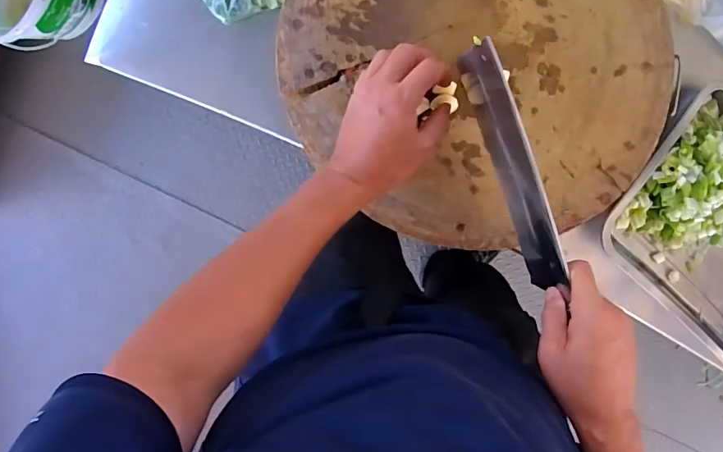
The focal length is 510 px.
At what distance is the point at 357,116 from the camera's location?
1.481ft

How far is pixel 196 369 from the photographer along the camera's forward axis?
331mm

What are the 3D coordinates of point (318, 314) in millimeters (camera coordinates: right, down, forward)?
(-41, 84, 478)

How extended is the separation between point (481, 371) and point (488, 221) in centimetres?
21.0

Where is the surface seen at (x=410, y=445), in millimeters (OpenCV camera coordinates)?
(26, 118, 254)

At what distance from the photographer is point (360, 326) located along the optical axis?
0.44 meters

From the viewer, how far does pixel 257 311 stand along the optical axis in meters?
0.37

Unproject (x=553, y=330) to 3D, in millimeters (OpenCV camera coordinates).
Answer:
(155, 82, 381)

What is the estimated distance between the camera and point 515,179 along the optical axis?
0.42 m

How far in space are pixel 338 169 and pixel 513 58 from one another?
8.40 inches

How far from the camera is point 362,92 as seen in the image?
453 mm

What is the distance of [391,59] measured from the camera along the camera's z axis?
44.1 cm

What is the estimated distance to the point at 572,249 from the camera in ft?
1.99

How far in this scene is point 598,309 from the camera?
1.176 feet

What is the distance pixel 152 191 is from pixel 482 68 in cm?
129.4

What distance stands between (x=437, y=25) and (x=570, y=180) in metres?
0.21

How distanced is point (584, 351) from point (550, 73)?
0.29 metres
